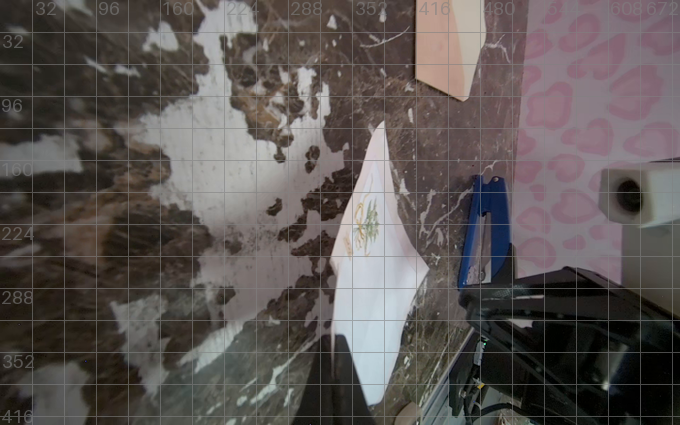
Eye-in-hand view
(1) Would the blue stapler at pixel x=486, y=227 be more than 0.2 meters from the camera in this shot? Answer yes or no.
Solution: yes
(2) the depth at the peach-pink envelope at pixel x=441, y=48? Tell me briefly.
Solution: Somewhere near 0.220 meters.
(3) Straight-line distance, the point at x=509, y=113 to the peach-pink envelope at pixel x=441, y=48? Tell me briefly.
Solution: About 0.318 meters.
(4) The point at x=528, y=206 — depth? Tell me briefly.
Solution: Around 0.573 meters.
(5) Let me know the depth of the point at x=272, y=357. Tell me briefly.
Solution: I'd estimate 0.124 meters.
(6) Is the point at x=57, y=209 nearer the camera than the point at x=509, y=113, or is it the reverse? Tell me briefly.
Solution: Should be the point at x=57, y=209.
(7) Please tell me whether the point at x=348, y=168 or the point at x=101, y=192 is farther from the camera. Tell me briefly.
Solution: The point at x=348, y=168 sits farther back.
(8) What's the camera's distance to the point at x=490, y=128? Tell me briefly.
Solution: About 0.361 meters.
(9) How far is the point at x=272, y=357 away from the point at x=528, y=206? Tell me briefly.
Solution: roughly 0.683 meters
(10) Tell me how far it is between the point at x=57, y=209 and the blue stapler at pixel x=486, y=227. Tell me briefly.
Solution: ~0.401 meters
